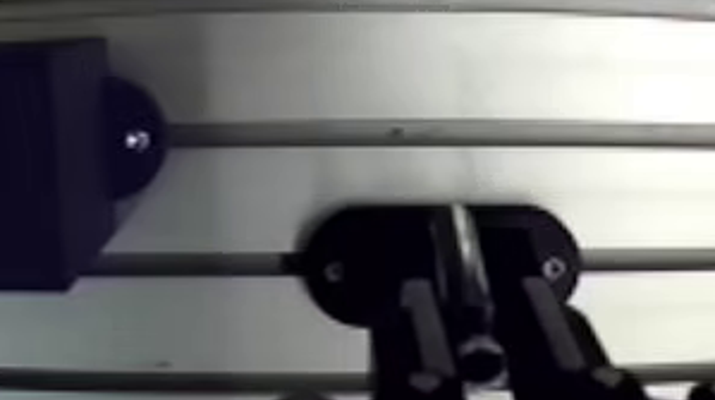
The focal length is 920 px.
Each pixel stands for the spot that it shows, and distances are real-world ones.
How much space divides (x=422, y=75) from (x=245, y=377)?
0.455 ft

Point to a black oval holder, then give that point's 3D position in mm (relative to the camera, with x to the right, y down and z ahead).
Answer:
(369, 262), at (4, 23, 335)

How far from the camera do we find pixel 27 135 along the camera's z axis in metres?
0.26

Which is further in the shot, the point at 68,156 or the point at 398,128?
the point at 398,128

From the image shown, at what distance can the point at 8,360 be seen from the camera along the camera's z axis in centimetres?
35.4

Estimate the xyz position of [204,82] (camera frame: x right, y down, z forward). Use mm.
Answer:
(-56, -43, 330)

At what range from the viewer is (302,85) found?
331mm

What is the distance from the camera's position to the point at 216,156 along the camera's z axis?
0.34 metres

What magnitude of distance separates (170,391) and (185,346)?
0.073 feet

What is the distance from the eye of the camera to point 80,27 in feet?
1.06

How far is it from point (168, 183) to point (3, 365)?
0.351ft

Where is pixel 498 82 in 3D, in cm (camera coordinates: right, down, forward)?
(5.2, -4.3, 33.4)

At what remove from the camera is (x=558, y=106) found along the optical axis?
0.34 metres

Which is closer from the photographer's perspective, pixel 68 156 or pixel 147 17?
pixel 68 156

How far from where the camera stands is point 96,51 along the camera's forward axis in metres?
0.31

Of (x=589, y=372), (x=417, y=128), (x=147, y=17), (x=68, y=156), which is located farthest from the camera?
(x=417, y=128)

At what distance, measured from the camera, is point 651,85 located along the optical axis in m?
0.34

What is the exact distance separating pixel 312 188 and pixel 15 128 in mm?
118

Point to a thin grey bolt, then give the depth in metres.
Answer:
(460, 269), 0.193 metres
